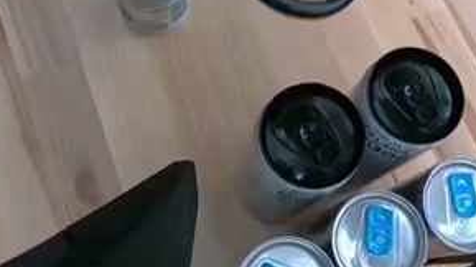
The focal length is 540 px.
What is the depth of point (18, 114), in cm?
43.7
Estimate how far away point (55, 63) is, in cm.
45.6
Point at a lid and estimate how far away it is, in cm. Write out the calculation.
Location: (378, 226)
Edges: (333, 242), (427, 242)
Apparent size = 427 - 333 = 94 px
True size: about 5.1 cm
Depth = focal length * true size / apparent size = 540 * 5.1 / 94 = 29.3 cm
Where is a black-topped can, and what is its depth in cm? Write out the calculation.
Location: (407, 94)
Edges: (371, 68), (417, 151)
Apparent size = sqrt((417 - 371)^2 + (151 - 68)^2) = 95 px
True size: about 5.0 cm
Depth = focal length * true size / apparent size = 540 * 5.0 / 95 = 28.4 cm
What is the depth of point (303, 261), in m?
0.268
